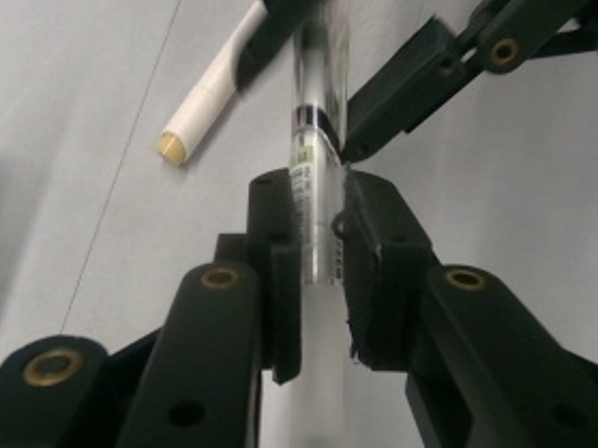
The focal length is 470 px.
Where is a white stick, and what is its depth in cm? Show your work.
Position in the image: (198, 112)
Opposite edges: (204, 74), (232, 93)
Apparent size = sqrt((232 - 204)^2 + (93 - 74)^2) = 34 px
Real size ≈ 1.2 cm
Depth = focal length * real size / apparent size = 470 * 1.2 / 34 = 16.6 cm
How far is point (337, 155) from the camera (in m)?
0.10
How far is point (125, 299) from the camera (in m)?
0.17
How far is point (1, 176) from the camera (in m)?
0.17
